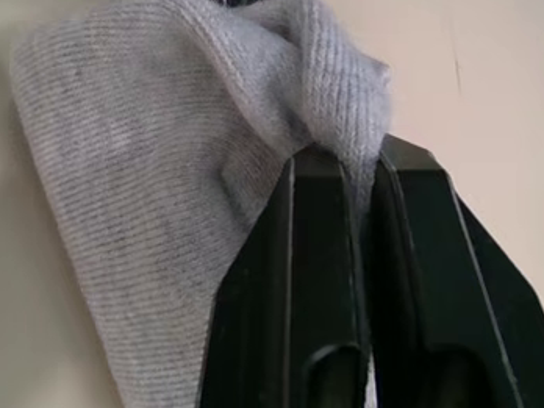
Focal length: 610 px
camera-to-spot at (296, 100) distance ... 9.4 centimeters
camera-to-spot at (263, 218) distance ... 7.1 centimeters
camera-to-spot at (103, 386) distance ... 11.8 centimeters
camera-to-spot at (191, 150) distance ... 11.3 centimeters
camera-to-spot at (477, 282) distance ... 6.4 centimeters
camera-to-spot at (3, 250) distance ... 11.2 centimeters
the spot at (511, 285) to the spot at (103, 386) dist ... 8.1 centimeters
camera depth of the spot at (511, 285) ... 6.5 centimeters
